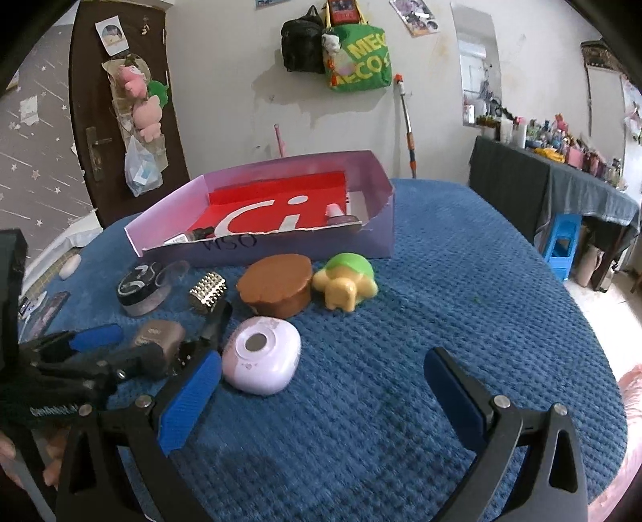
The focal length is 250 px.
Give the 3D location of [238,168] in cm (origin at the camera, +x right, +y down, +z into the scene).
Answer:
(-14.7, -19.6, 39.0)

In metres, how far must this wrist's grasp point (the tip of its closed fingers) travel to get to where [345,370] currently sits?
0.026

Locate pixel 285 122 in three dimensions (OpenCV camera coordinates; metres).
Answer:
(-0.204, -0.877, 1.174)

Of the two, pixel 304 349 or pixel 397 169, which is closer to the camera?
pixel 304 349

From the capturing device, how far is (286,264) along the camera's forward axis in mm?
197

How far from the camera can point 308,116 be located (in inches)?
45.10

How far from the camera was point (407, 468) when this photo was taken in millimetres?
88

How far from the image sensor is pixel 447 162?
121.2 centimetres

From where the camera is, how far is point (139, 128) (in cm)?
77.6

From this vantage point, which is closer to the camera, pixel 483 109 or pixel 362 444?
pixel 362 444

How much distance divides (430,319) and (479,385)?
9.5 centimetres

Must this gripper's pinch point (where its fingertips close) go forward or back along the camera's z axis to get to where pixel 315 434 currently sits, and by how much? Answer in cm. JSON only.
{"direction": "back", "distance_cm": 1.8}

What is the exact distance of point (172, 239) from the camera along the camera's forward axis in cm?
25.6

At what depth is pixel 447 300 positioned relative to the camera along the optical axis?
175 millimetres

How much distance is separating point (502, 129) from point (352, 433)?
1554 mm

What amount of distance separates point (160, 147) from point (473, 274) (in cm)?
148.5

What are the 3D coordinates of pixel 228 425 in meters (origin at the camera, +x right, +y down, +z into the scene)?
(-0.054, 0.085, 0.117)

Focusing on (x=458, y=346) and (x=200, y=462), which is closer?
(x=200, y=462)

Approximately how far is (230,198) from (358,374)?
1.277ft

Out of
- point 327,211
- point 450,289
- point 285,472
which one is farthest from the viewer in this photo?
point 327,211

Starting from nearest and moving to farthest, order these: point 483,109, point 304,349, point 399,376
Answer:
point 399,376, point 304,349, point 483,109

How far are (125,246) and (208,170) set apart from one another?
4.054 ft

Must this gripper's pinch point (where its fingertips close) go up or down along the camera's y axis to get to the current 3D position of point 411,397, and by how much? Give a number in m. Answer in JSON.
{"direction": "down", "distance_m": 0.030}

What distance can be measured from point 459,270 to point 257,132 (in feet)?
4.623

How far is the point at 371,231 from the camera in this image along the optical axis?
209mm

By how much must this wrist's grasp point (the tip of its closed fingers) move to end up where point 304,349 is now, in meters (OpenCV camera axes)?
(-0.013, 0.010, 0.028)

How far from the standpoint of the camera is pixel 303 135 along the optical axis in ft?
3.997
